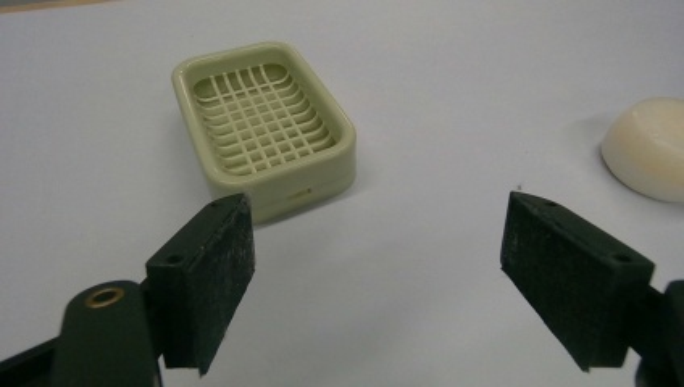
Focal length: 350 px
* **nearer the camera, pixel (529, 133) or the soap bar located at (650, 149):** the soap bar located at (650, 149)
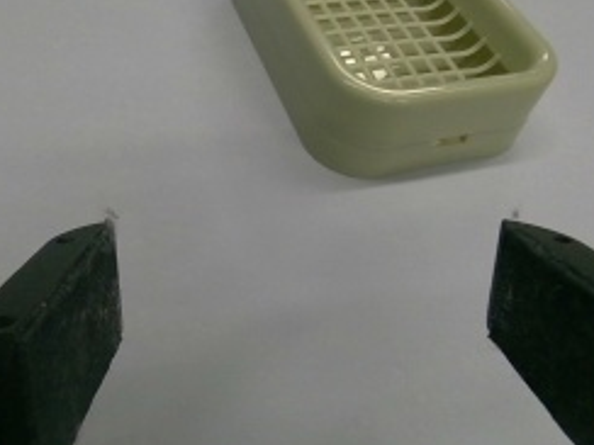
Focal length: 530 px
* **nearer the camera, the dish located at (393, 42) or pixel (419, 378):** pixel (419, 378)
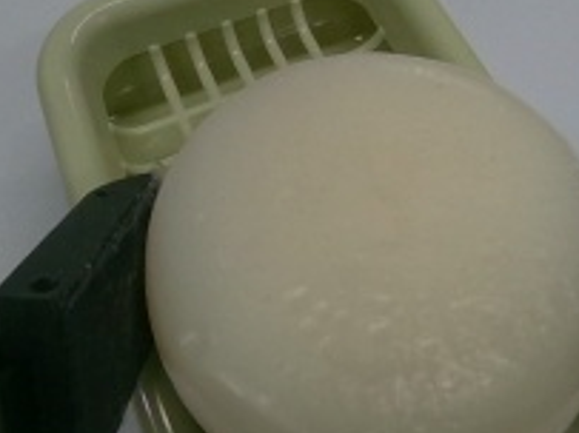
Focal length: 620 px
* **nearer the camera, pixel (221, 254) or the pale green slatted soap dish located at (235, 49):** pixel (221, 254)
